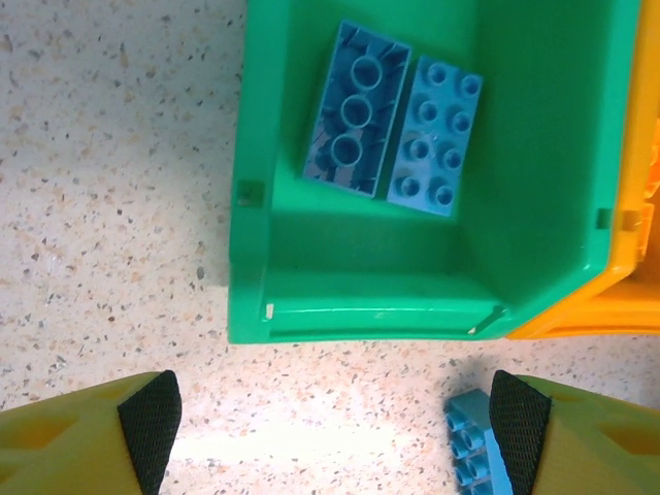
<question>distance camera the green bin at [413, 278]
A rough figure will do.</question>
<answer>18 cm.</answer>
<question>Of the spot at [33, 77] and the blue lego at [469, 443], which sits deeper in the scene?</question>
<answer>The blue lego at [469, 443].</answer>
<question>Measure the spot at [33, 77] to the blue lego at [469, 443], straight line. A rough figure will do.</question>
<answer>25 cm.</answer>
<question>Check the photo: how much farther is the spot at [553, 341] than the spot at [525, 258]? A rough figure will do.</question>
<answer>7 cm.</answer>
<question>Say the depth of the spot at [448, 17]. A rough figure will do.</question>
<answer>19 cm.</answer>
